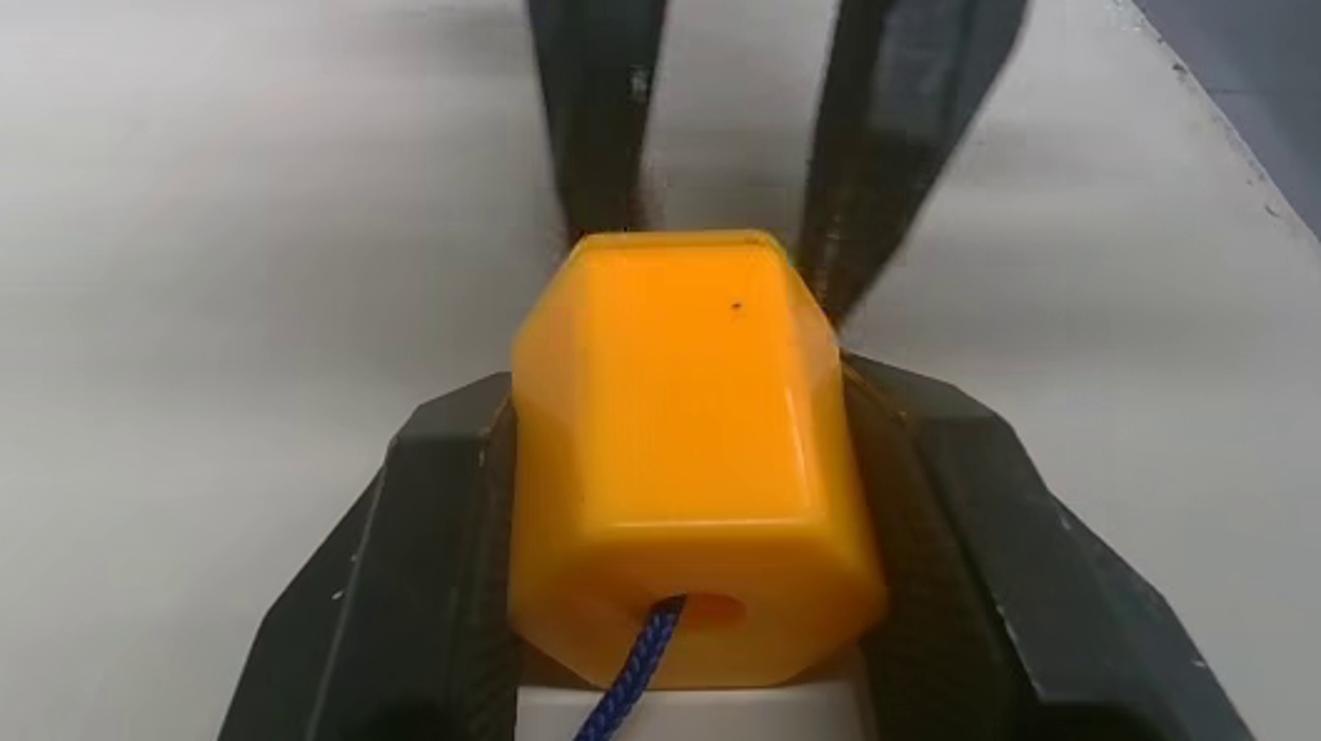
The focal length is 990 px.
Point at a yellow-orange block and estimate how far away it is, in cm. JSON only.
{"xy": [682, 462], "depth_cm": 7.5}
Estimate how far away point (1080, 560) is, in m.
0.064
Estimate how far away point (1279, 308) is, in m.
0.119
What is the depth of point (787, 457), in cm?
7.4
